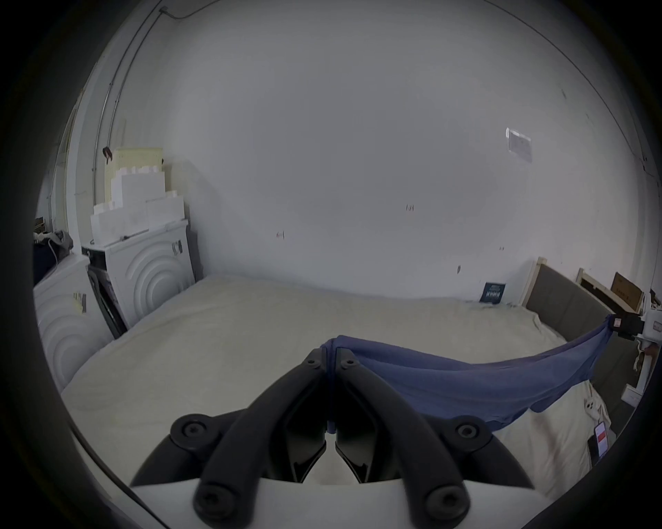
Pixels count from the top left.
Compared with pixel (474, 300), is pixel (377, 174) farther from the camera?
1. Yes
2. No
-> 2
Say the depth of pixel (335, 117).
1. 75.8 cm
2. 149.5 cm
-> 1
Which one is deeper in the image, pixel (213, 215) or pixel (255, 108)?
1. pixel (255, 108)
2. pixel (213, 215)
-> 2
